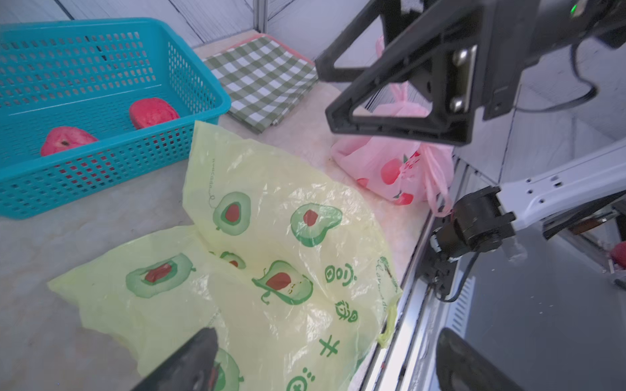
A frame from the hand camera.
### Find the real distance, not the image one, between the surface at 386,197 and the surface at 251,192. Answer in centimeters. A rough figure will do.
33 centimeters.

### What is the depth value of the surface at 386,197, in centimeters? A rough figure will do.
48 centimeters.

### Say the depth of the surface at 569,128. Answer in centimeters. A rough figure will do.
50 centimeters.

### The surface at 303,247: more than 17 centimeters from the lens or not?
Yes.

